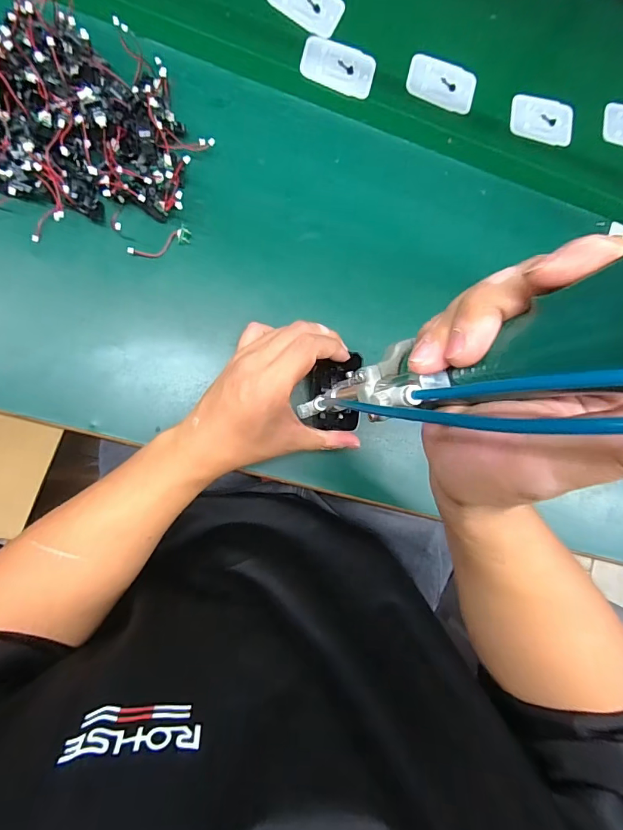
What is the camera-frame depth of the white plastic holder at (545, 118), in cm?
43.9
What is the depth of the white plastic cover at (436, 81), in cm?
42.5
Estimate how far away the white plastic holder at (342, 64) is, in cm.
40.8
